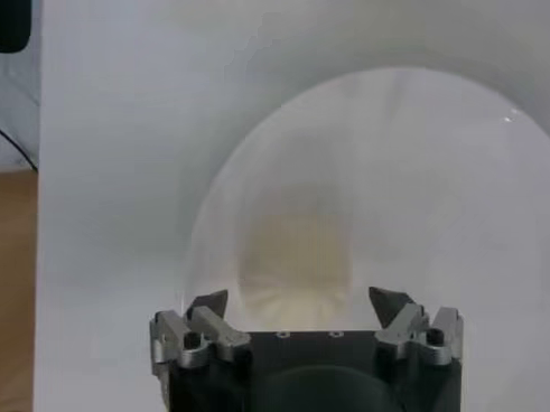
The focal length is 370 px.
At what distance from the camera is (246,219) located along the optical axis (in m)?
0.248

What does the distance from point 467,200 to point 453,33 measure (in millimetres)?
130

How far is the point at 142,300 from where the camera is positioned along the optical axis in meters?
0.257

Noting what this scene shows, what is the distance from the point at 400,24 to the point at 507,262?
0.201 meters

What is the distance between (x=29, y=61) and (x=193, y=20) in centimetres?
62.2

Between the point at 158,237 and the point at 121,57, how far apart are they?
0.125m

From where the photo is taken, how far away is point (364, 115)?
254 mm

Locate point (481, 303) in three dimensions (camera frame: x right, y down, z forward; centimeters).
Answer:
(16.2, 7.7, 28.2)

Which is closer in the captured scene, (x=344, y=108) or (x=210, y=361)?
(x=210, y=361)

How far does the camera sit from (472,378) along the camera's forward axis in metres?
0.284

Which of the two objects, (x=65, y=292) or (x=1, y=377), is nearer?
(x=65, y=292)

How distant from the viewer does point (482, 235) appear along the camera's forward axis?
28.0 cm

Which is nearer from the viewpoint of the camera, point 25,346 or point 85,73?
point 85,73

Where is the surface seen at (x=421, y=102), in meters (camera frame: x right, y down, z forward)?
(0.103, -0.073, 0.257)

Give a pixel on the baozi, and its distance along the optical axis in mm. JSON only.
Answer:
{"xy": [296, 268], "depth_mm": 258}

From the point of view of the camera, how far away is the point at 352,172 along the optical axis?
0.263 metres

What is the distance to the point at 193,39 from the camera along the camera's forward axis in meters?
0.258

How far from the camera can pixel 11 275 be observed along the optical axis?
96.5cm
